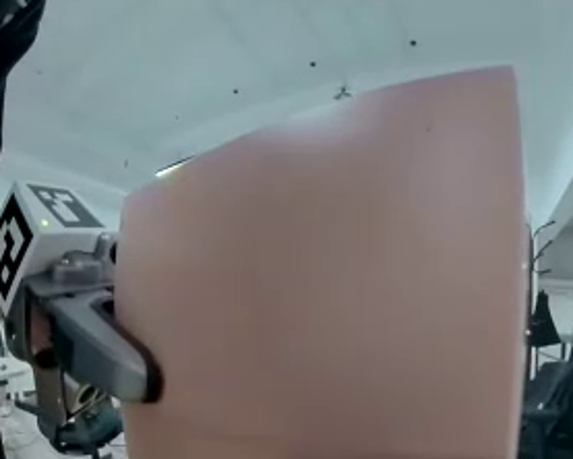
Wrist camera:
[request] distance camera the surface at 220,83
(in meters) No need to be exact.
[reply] The camera is 3.8 meters from the surface at 220,83.
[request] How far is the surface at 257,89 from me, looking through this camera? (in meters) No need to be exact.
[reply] About 3.8 meters.
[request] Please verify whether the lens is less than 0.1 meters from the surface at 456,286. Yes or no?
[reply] Yes.
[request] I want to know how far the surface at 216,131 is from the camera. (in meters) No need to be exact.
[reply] Close to 4.6 meters.
